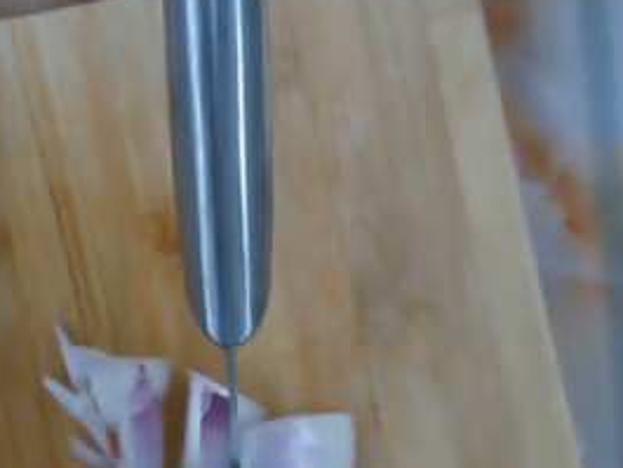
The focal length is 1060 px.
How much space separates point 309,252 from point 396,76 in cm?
6.0

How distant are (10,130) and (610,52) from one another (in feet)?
0.629

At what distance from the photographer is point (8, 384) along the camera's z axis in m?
0.329

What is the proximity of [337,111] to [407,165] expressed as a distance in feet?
0.090

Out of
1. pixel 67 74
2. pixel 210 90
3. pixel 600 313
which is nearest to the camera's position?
pixel 210 90

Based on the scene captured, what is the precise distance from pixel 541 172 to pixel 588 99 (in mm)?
28

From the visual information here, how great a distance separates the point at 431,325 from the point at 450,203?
38 millimetres

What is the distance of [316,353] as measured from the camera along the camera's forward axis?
0.331 metres

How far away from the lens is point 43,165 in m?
0.327

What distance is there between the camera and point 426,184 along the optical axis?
1.080ft

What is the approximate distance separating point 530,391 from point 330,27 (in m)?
0.128

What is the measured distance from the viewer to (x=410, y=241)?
330 millimetres

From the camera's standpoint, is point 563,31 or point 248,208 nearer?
point 248,208

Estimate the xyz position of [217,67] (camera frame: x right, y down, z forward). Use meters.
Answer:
(-0.014, -0.025, 0.158)

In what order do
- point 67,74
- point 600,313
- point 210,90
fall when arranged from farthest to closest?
point 600,313, point 67,74, point 210,90

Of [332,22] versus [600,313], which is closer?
[332,22]

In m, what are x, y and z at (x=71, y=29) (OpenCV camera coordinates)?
(-0.074, -0.064, 0.325)

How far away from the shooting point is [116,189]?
32.7 centimetres

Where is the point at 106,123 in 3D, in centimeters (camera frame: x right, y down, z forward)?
(-6.4, -3.4, 32.6)

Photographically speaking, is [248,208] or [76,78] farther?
[76,78]

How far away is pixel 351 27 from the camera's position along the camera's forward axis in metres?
0.326

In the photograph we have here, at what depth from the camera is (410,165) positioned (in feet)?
1.079

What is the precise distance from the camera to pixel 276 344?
1.084 ft
